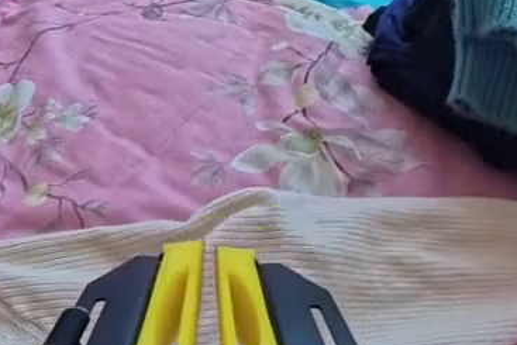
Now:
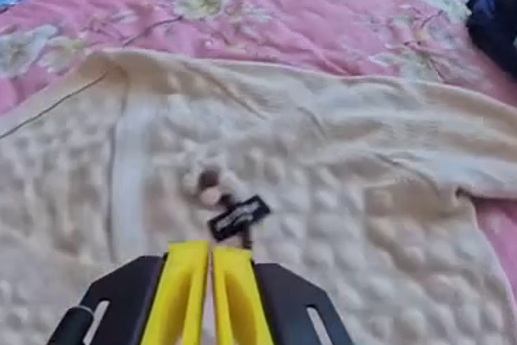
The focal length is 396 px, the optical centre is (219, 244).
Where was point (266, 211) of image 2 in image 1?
out of view
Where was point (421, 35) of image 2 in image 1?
[307, 97]
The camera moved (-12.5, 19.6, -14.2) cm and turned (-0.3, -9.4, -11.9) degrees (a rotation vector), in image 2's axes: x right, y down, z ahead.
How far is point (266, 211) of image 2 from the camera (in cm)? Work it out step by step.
In image 1: out of view, so can't triangulate
Estimated depth ≈ 35.0 cm
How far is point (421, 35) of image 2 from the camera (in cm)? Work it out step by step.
In image 1: (307, 97)
Lens distortion: too large to triangulate
Estimated depth ≈ 52.3 cm
